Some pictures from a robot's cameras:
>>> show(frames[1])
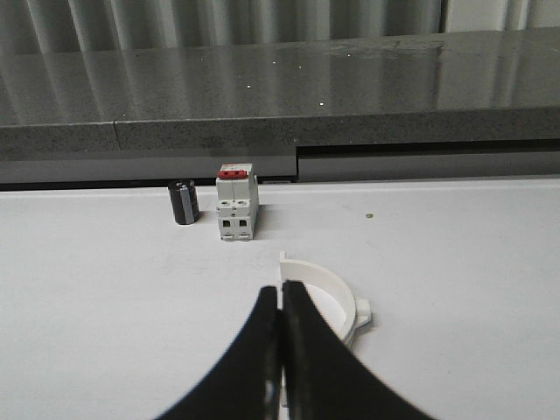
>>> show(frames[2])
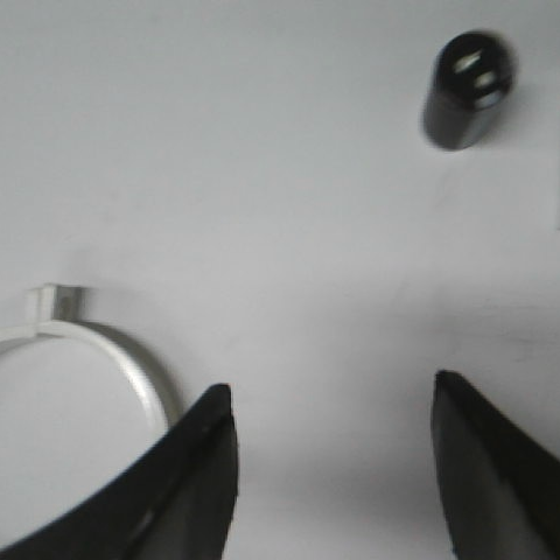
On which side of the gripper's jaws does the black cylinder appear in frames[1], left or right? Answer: Left
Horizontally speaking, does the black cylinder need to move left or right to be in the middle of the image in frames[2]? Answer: Left
